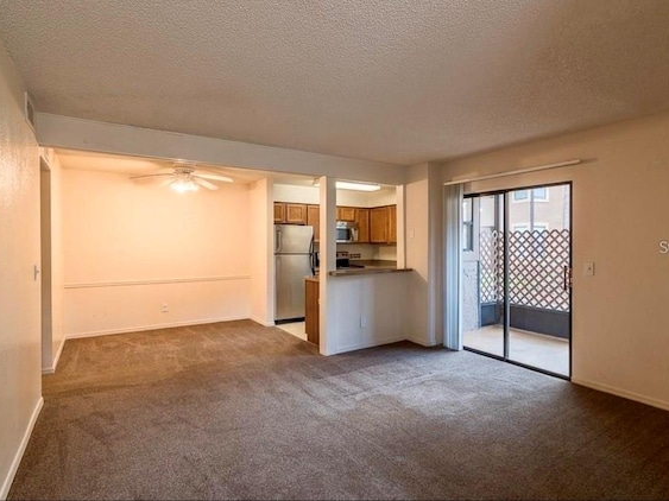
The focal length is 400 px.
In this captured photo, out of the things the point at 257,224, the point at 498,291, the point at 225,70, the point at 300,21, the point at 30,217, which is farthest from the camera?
the point at 257,224

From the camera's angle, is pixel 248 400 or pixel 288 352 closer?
pixel 248 400

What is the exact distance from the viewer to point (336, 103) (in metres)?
3.01

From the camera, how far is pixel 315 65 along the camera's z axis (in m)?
2.38

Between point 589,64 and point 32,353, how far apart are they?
171 inches

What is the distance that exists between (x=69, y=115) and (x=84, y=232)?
282cm

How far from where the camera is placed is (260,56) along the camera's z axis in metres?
2.28

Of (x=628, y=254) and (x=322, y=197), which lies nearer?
(x=628, y=254)

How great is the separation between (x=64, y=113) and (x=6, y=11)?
156 cm

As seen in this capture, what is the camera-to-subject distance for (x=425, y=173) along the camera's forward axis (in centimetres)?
508

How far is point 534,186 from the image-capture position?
4.09 meters

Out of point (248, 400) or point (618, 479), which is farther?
point (248, 400)

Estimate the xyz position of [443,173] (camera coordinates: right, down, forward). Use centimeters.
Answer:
(143, -100, 511)

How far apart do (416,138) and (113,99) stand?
2.63 m

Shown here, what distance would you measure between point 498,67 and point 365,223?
16.8 ft

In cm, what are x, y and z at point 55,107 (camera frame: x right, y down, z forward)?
(-218, -112, 319)

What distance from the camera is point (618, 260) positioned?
3.43 m

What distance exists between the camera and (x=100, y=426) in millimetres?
2971

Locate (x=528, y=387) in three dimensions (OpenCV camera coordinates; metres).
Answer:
(1.81, 1.28, 3.63)

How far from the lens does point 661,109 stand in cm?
304

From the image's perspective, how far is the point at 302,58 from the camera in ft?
7.55

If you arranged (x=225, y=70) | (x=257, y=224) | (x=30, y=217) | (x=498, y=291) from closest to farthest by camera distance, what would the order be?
(x=225, y=70)
(x=30, y=217)
(x=498, y=291)
(x=257, y=224)

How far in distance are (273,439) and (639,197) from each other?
3532 mm
